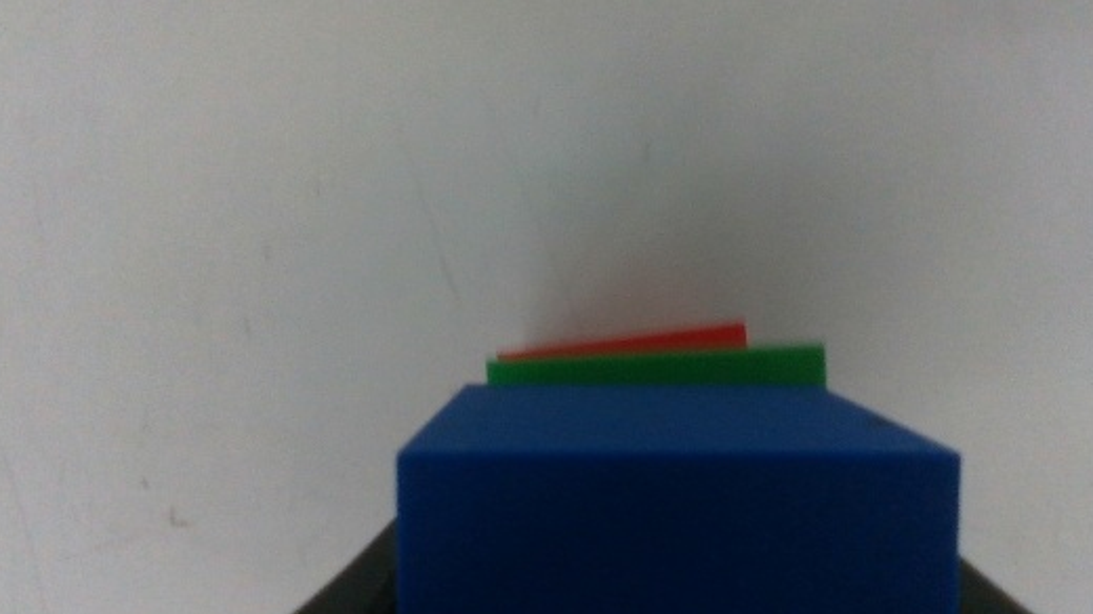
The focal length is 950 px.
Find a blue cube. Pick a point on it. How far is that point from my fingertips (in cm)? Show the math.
Where the fingertips would meet: at (641, 604), depth ≈ 11.9 cm
Blue cube: at (675, 554), depth ≈ 10.1 cm
Forward = object depth − fingertip depth = 10.1 − 11.9 = -1.8 cm
Right of the fingertips ≈ 0.3 cm
Down from the fingertips ≈ -1.0 cm
Distance = √(forward² + right² + down²) = √((-1.8)² + 0.3² + (-1.0)²) = 2.1 cm
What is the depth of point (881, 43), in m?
0.247
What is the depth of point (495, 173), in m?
0.239
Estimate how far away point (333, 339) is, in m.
0.233
